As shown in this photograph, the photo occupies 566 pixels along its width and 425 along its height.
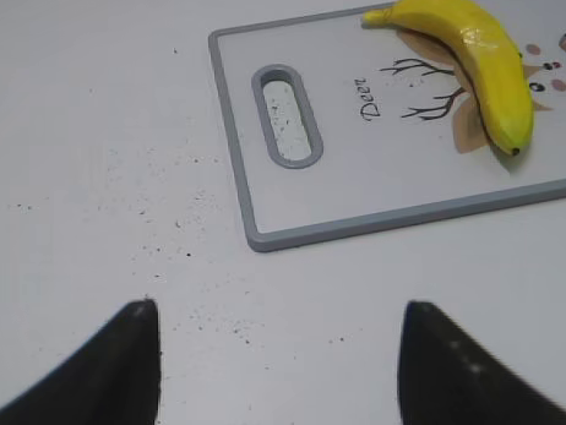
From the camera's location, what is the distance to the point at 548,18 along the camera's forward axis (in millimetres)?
505

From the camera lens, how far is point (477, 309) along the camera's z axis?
366mm

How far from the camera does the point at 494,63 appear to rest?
16.98 inches

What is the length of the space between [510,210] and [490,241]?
0.031 m

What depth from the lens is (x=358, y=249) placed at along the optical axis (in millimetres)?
392

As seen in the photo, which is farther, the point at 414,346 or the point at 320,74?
the point at 320,74

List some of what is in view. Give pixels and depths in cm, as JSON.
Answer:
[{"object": "board", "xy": [412, 206], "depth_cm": 40.5}]

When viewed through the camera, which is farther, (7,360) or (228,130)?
(228,130)

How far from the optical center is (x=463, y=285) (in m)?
0.375

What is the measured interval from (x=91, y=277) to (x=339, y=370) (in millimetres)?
167

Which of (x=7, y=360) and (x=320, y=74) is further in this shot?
(x=320, y=74)

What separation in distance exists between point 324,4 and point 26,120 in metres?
0.275

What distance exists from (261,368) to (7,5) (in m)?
0.426

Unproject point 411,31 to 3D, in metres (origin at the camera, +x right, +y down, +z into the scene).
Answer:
(0.108, -0.153, 0.505)

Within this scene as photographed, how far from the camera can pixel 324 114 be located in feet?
1.495

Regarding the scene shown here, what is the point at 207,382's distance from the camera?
1.130 ft

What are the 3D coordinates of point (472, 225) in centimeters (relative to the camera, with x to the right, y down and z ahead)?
(12.4, 0.9, 40.0)

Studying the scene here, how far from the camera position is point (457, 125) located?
44.2 cm
